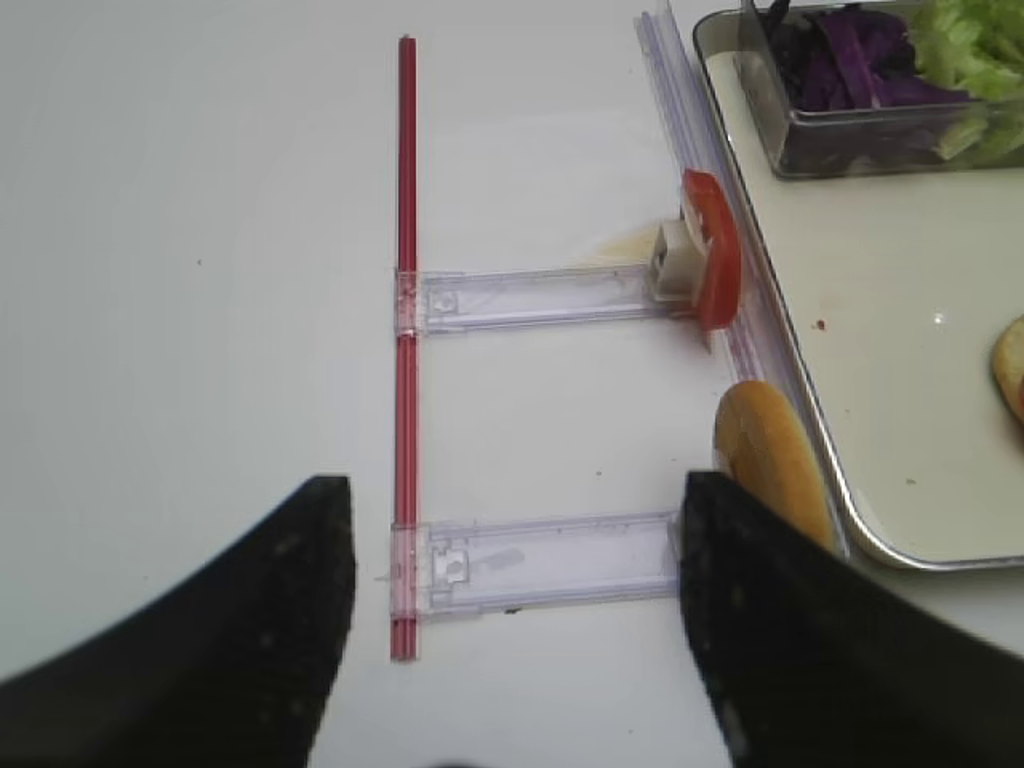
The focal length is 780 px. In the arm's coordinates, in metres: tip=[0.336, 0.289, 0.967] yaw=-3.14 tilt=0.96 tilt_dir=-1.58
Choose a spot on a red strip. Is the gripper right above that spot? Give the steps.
Red strip: pixel (407, 380)
Going straight down, the gripper lands at: (508, 734)
Gap right in the picture: about -0.049 m
Gap up in the picture: about 0.156 m
Picture right, in the arm's axes = (cos(yaw), sin(yaw)) = (cos(-3.14), sin(-3.14)) = (-1.000, -0.002)
Picture up, in the arm's axes = (-sin(yaw), cos(yaw)) = (0.002, -1.000)
Move = gap right * picture right + gap up * picture up = -0.049 * (-1.000, -0.002) + 0.156 * (0.002, -1.000) = (0.049, -0.156) m
Target = tip + move = (0.336, 0.289) + (0.049, -0.156) = (0.385, 0.133) m
Distance to move = sqrt(0.049^2 + (-0.156)^2) = 0.164 m
Lined up (within 0.02 m)? 0.164 >= 0.02, so no
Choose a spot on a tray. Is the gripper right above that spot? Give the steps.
Tray: pixel (898, 271)
Going straight down, the gripper lands at: (508, 734)
Gap right in the picture: about 0.206 m
Gap up in the picture: about 0.218 m
Picture right, in the arm's axes = (cos(yaw), sin(yaw)) = (cos(-3.14), sin(-3.14)) = (-1.000, -0.002)
Picture up, in the arm's axes = (-sin(yaw), cos(yaw)) = (0.002, -1.000)
Move = gap right * picture right + gap up * picture up = 0.206 * (-1.000, -0.002) + 0.218 * (0.002, -1.000) = (-0.206, -0.218) m
Target = tip + move = (0.336, 0.289) + (-0.206, -0.218) = (0.130, 0.071) m
Distance to move = sqrt((-0.206)^2 + (-0.218)^2) = 0.300 m
Lined up (within 0.02 m)? 0.300 >= 0.02, so no
